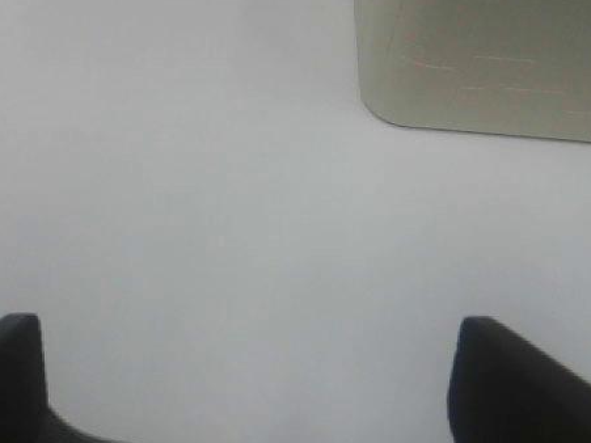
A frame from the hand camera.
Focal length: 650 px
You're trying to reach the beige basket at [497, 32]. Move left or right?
Right.
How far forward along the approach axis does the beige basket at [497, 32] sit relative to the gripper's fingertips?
285 millimeters.
